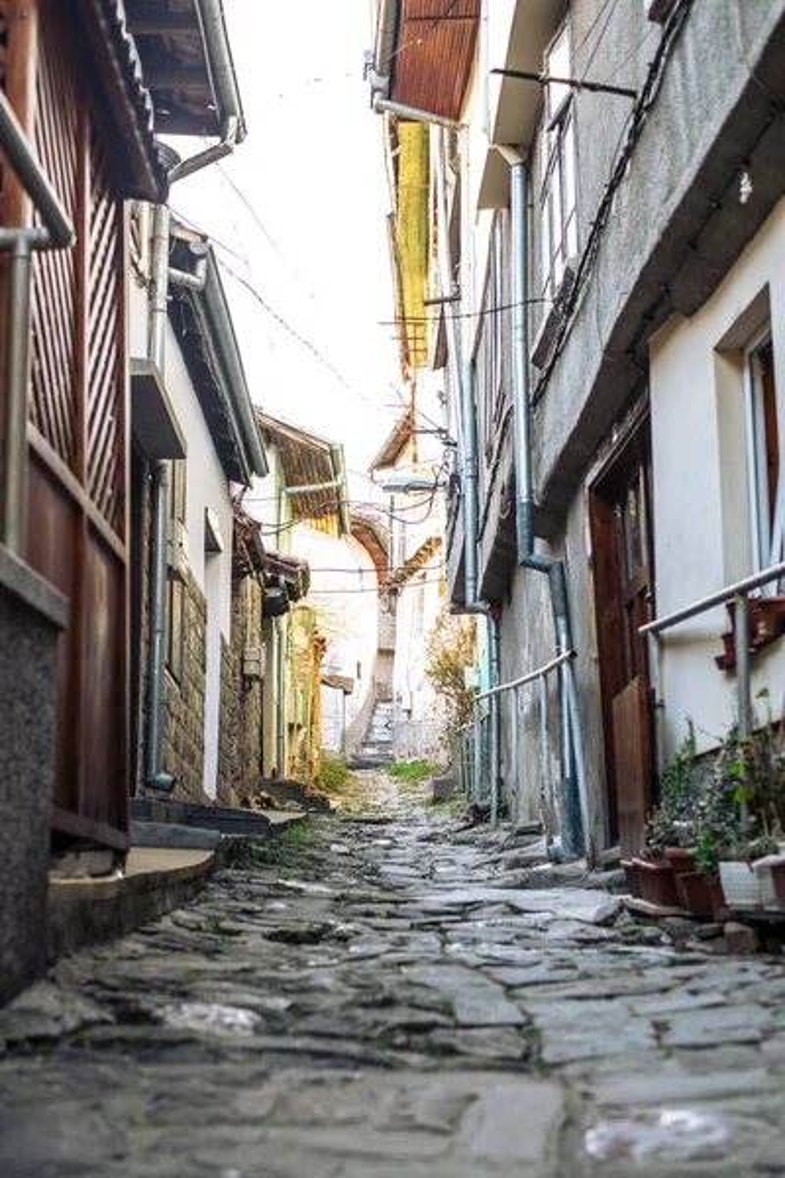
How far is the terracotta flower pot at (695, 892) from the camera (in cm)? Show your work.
Edges: (689, 871), (698, 917)
True size ≈ 16.0 cm
Size in pixels = √((698 − 689)² + (917 − 871)²) = 47 px
Focal length ≈ 1310 px
Distance from the camera = focal length × true size / size in pixels = 1310 × 16.0 / 47 = 446.0 cm
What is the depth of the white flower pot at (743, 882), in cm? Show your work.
Edges: (740, 861), (740, 909)
True size ≈ 14.5 cm
Size in pixels = 909 − 861 = 48 px
Distance from the camera = focal length × true size / size in pixels = 1310 × 14.5 / 48 = 395.7 cm
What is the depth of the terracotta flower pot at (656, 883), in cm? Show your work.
Edges: (657, 859), (657, 906)
True size ≈ 16.7 cm
Size in pixels = 906 − 859 = 47 px
Distance from the camera = focal length × true size / size in pixels = 1310 × 16.7 / 47 = 465.5 cm
